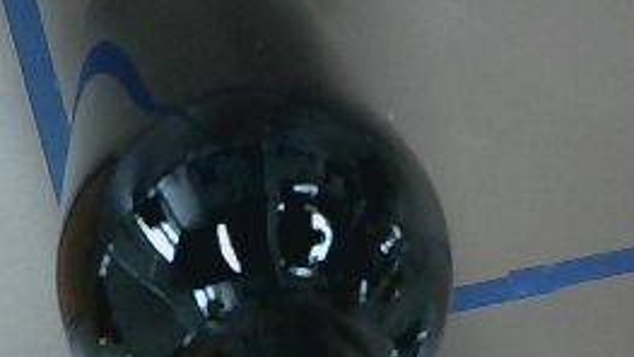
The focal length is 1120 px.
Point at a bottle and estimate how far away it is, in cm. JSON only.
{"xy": [254, 249], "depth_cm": 17.9}
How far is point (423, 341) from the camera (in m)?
0.19
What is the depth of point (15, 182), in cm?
36.1
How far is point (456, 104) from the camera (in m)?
0.36
